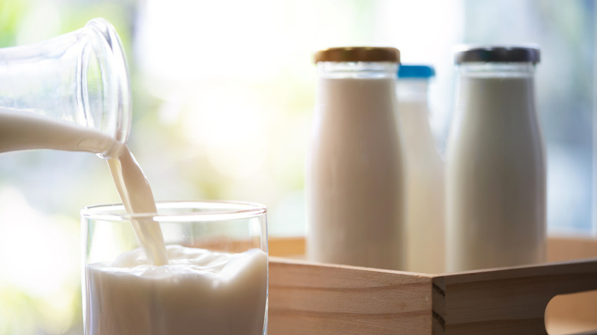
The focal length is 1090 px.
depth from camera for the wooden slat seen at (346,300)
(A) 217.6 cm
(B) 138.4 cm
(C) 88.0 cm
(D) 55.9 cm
D
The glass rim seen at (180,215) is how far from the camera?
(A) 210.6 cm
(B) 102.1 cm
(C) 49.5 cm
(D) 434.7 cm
C
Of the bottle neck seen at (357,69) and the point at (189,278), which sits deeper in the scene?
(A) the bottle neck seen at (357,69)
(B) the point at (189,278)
A
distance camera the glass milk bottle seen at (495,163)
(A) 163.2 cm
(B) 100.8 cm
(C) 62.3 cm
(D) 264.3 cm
C
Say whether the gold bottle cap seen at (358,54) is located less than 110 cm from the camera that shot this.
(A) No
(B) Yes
B
